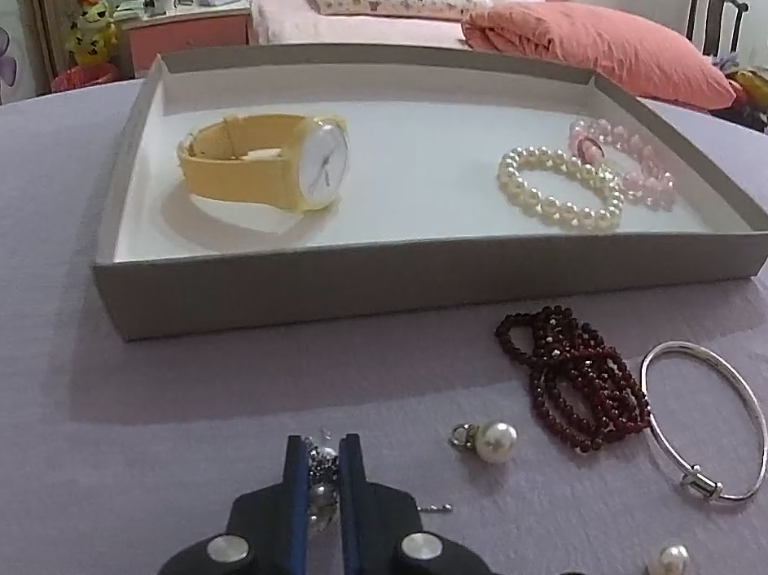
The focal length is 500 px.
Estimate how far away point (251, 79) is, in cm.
28.6
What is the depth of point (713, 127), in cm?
37.8
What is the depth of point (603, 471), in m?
0.136
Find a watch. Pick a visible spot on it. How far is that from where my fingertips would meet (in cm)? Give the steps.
Where the fingertips would meet: pixel (322, 459), depth: about 13.1 cm
Watch: pixel (286, 163), depth: about 18.1 cm
Forward = object depth - fingertip depth = 18.1 - 13.1 = 5.0 cm
Right of the fingertips: about -1.4 cm
Down from the fingertips: about -9.7 cm
Total distance = sqrt(forward^2 + right^2 + down^2) = sqrt(5.0^2 + (-1.4)^2 + (-9.7)^2) = 11.0 cm
